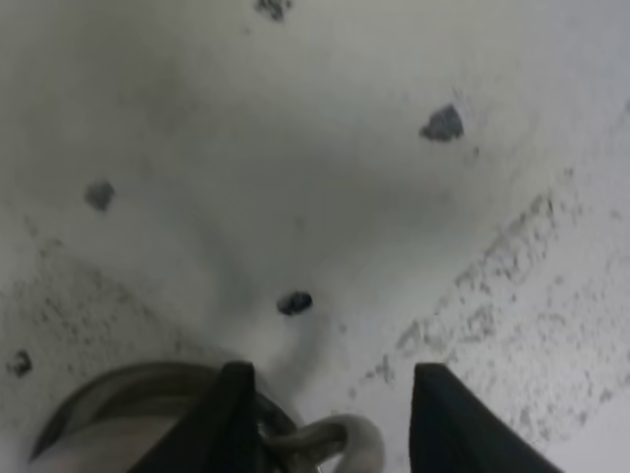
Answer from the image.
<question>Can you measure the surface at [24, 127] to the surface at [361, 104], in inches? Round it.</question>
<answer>4 in.</answer>
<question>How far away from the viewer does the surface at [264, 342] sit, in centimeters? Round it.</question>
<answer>19 cm.</answer>
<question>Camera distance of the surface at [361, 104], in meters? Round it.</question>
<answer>0.18 m.</answer>
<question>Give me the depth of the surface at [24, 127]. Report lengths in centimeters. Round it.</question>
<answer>18 cm.</answer>
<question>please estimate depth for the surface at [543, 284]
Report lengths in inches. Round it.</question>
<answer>7 in.</answer>
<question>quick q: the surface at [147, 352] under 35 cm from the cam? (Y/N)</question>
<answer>Y.</answer>
